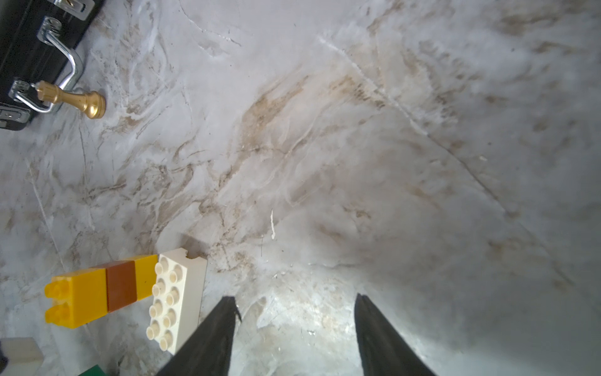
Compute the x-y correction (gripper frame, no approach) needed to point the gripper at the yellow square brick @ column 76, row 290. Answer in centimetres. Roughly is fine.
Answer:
left 15 centimetres and down 4 centimetres
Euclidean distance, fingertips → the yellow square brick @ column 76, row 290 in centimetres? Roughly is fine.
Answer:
~16 centimetres
